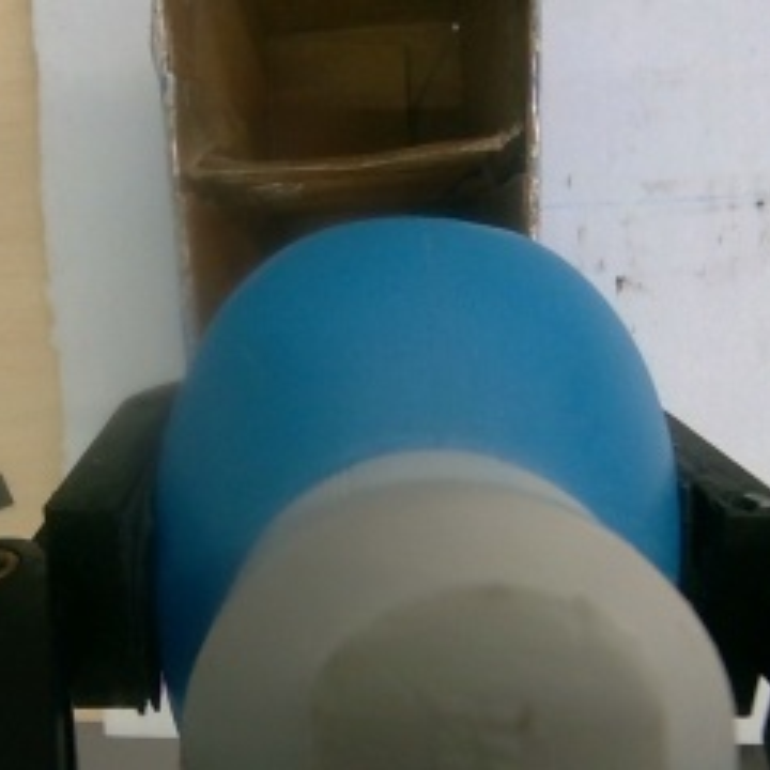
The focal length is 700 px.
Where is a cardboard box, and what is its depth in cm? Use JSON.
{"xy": [351, 104], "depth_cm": 34.8}
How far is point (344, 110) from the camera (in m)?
0.348
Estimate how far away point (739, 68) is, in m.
0.335
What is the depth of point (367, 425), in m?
0.071
